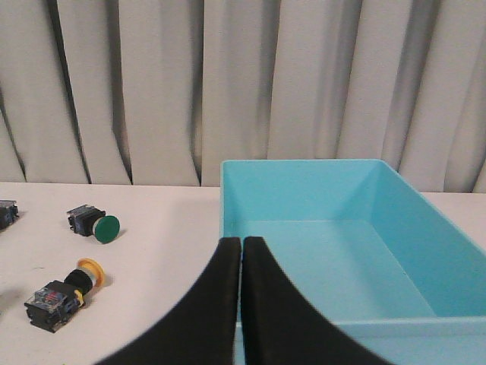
**Question:** How about the green button near (x=107, y=227), does it exceed 0.9 inches across?
A) Yes
B) No
**Answer:** A

**Question:** Kindly provide the distance between the yellow cap near (x=85, y=262) and the green button near (x=107, y=227).
A) 3.7 inches
B) 5.4 inches
C) 1.8 inches
D) 2.5 inches
**Answer:** A

